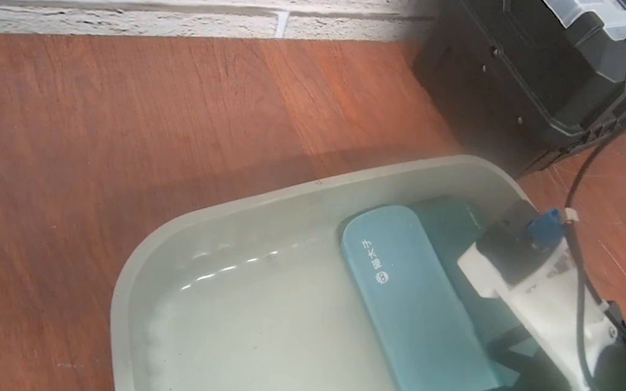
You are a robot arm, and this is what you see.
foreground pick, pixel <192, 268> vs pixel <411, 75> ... pixel <192, 268>
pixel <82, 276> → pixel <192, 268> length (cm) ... 7
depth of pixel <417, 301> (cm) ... 33
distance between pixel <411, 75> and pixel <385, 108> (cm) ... 7
